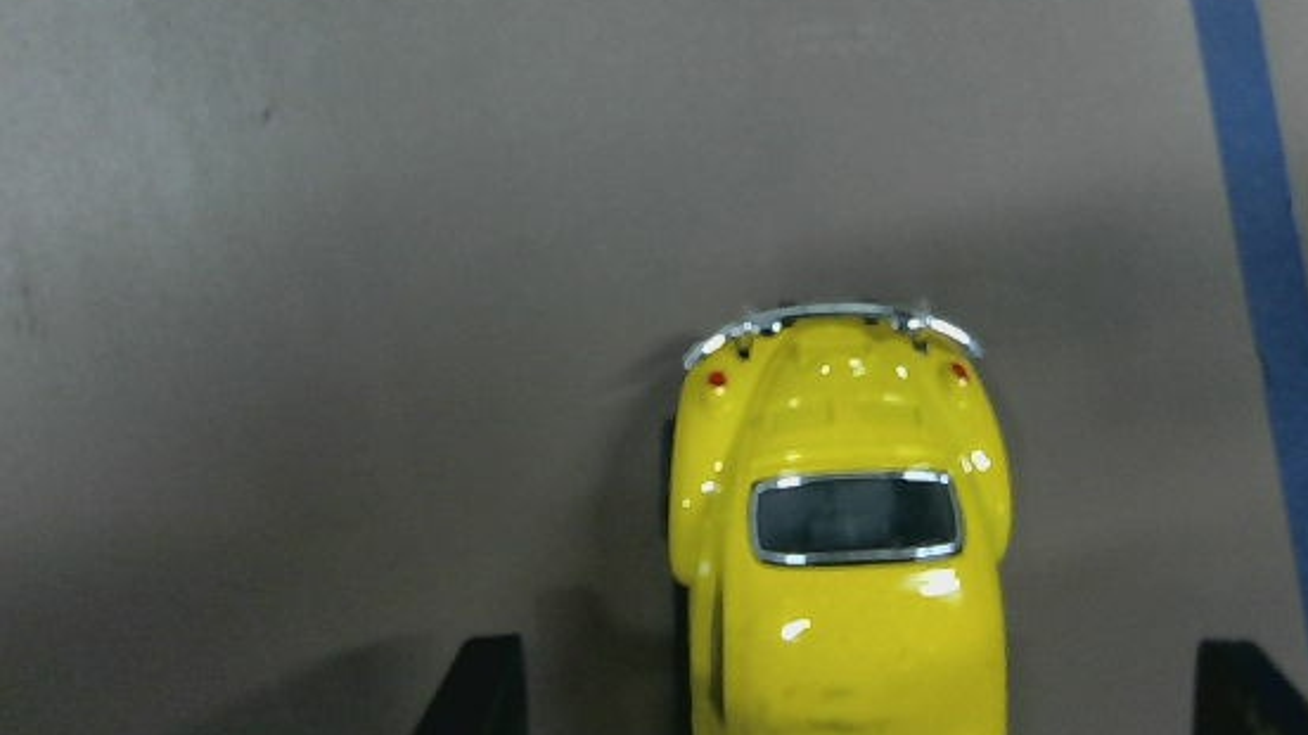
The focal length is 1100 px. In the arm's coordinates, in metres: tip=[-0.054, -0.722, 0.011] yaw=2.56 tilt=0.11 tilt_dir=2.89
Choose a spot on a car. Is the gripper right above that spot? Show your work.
Car: at (840, 475)
Where the gripper would land: (849, 666)
Error right in the image: about -0.004 m
Error up in the image: about 0.034 m
Image right, in the arm's axes = (cos(yaw), sin(yaw)) = (cos(2.56), sin(2.56)) = (-0.836, 0.549)
Image up, in the arm's axes = (-sin(yaw), cos(yaw)) = (-0.549, -0.836)
Move = error right * image right + error up * image up = -0.004 * (-0.836, 0.549) + 0.034 * (-0.549, -0.836) = (-0.015, -0.031) m
Goal = tip + move = (-0.054, -0.722) + (-0.015, -0.031) = (-0.069, -0.753) m
Distance to move = sqrt((-0.015)^2 + (-0.031)^2) = 0.034 m
Lined up (within 0.02 m)? 0.034 >= 0.02, so no
